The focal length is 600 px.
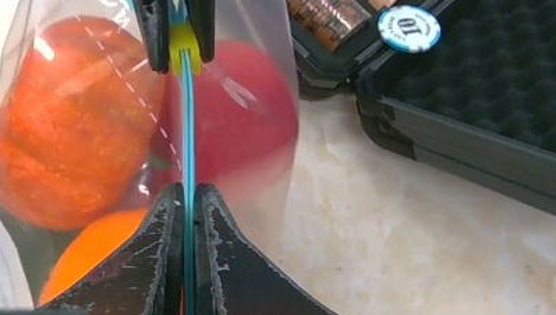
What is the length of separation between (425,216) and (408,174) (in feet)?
0.10

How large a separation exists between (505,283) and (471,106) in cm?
12.9

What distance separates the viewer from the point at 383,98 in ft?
1.19

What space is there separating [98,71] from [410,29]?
0.27 metres

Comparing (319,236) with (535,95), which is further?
(319,236)

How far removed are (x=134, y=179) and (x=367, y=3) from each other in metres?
0.27

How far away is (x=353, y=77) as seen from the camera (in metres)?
0.40

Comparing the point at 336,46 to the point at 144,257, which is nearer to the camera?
the point at 144,257

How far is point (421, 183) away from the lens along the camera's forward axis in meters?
0.43

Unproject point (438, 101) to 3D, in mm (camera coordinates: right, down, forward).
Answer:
(98, -35, 384)

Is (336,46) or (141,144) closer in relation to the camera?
(141,144)

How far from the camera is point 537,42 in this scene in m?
0.41

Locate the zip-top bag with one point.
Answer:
(28, 55)

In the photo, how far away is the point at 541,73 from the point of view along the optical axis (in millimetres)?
383

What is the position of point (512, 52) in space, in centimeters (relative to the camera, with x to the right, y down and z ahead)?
(14.9, -6.8, 40.2)

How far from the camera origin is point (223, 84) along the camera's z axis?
0.632 feet

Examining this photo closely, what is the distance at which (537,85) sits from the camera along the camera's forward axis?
0.38 metres

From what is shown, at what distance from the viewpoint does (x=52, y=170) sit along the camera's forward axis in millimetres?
189
